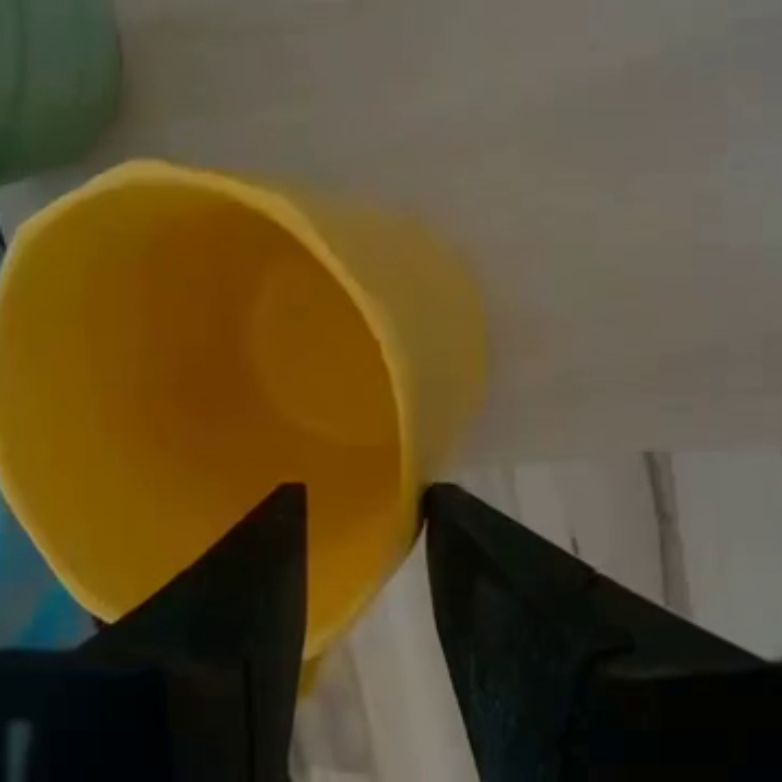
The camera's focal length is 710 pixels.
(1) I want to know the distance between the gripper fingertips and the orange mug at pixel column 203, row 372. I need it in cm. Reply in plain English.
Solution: Distance from the fingertips to the orange mug at pixel column 203, row 372: 7.0 centimeters.
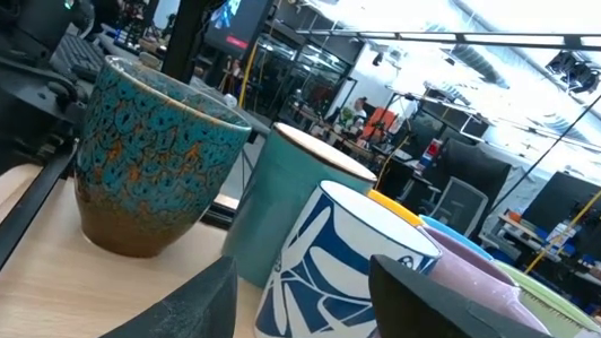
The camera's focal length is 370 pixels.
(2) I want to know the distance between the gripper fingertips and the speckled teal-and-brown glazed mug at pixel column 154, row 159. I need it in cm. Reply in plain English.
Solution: Distance from the fingertips to the speckled teal-and-brown glazed mug at pixel column 154, row 159: 12.9 centimeters.
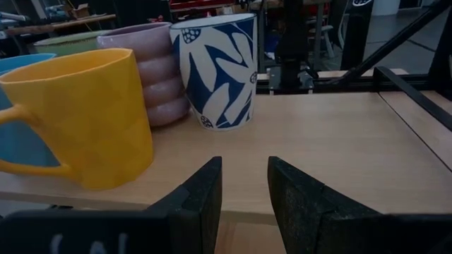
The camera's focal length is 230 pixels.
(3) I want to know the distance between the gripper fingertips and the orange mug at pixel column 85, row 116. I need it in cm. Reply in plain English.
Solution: Distance from the fingertips to the orange mug at pixel column 85, row 116: 11.9 centimeters.
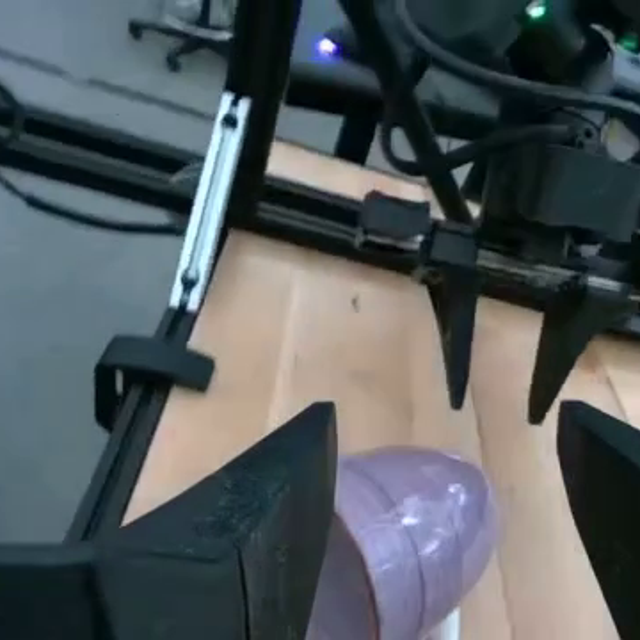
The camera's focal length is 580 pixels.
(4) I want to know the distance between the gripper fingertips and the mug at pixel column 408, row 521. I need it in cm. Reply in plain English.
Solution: Distance from the fingertips to the mug at pixel column 408, row 521: 12.8 centimeters.
